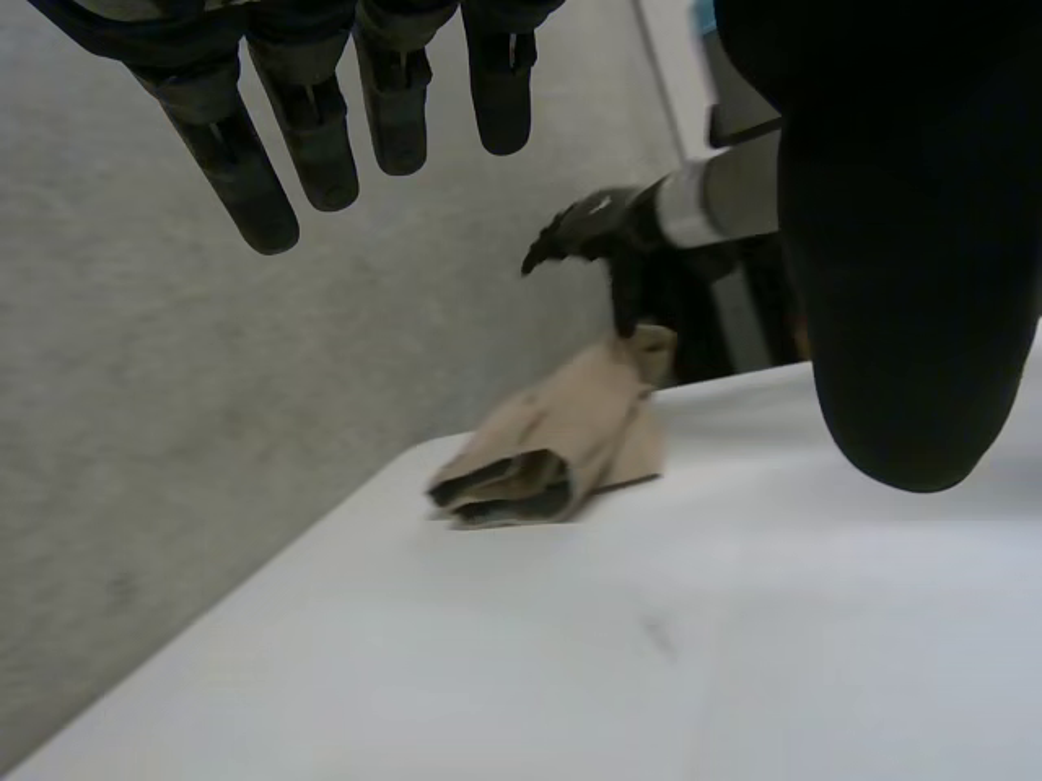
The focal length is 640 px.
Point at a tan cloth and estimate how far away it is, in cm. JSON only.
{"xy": [577, 435], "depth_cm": 51.7}
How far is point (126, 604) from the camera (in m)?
0.600
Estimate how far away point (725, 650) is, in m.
0.337
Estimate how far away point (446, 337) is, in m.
1.089
